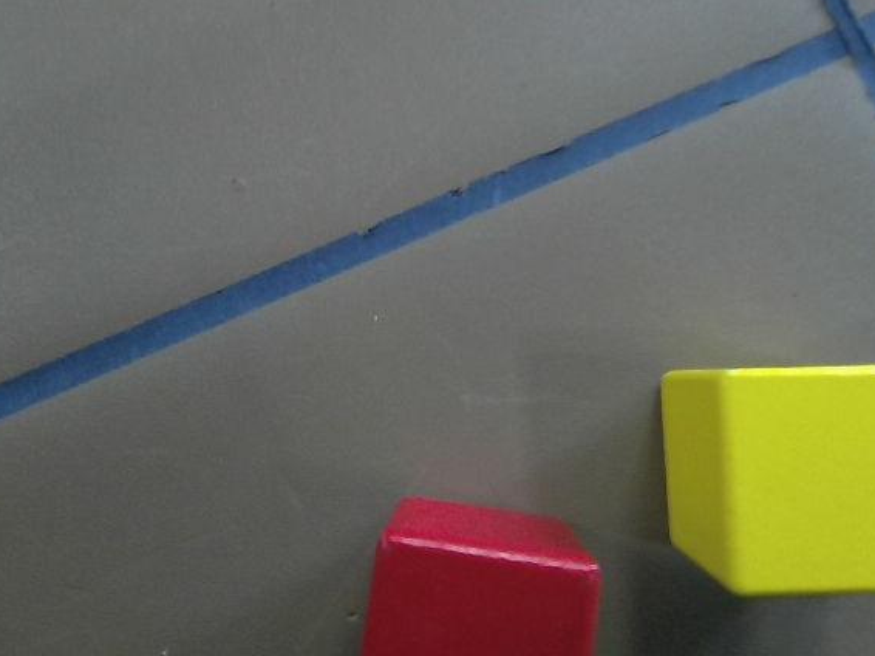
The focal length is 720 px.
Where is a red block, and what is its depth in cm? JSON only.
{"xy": [483, 580], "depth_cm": 15.6}
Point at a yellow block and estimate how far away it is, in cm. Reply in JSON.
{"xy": [807, 478], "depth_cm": 15.8}
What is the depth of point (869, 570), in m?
0.154
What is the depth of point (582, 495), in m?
0.207
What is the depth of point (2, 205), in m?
0.215
